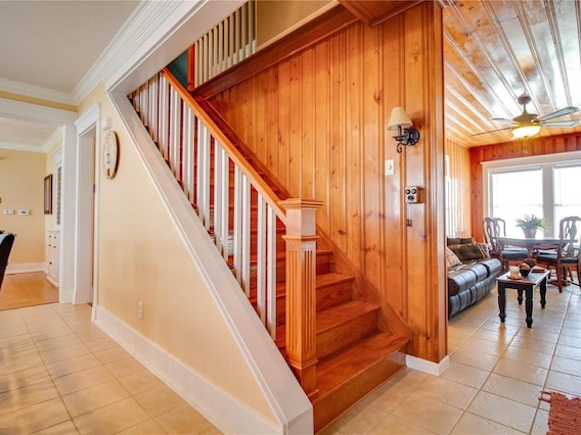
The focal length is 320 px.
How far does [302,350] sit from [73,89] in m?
4.22

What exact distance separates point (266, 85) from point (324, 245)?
1885 millimetres

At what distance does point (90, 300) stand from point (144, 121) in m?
2.69

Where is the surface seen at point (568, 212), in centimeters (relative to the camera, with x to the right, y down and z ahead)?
(551, -9, 616)

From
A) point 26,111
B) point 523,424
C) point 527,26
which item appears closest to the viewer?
point 523,424

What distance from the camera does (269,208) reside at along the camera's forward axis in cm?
176

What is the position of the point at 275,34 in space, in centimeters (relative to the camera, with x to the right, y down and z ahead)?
(-14, -181, 316)

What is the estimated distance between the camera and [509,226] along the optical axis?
6.87 metres

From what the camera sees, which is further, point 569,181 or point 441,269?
point 569,181

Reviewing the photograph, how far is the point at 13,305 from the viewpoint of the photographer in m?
4.07

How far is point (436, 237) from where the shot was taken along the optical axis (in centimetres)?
217

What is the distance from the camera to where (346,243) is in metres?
2.72

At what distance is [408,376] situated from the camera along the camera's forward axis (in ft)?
7.07

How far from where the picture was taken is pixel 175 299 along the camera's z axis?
2159 millimetres

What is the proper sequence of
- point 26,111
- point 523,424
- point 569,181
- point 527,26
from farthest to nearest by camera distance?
point 569,181, point 26,111, point 527,26, point 523,424

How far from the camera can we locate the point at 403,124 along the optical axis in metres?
2.15

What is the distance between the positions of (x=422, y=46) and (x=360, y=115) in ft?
2.11

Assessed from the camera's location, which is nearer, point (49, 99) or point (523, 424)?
point (523, 424)

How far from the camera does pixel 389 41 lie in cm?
240

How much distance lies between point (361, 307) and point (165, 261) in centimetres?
147

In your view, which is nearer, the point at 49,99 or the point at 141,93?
the point at 141,93

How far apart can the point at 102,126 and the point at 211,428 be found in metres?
2.93

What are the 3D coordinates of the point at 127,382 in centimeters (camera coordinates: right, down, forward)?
(-110, 112, 219)
